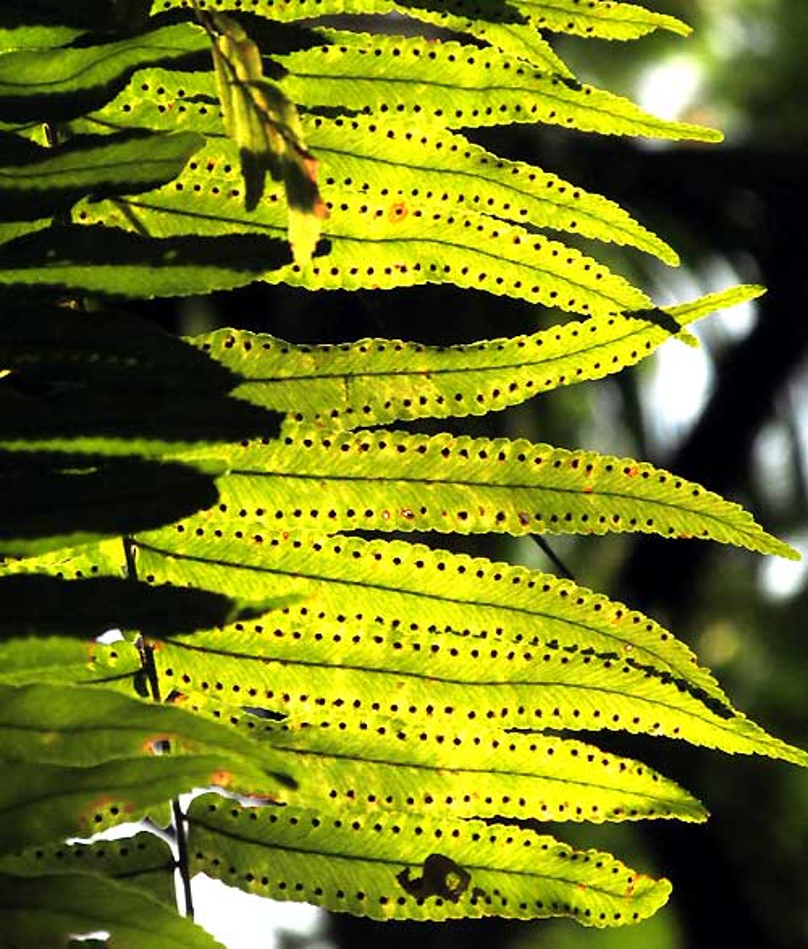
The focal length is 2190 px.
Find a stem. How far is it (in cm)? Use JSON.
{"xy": [165, 747], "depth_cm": 34.3}
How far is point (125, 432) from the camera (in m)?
0.325
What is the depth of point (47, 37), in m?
0.340
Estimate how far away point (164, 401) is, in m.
0.326
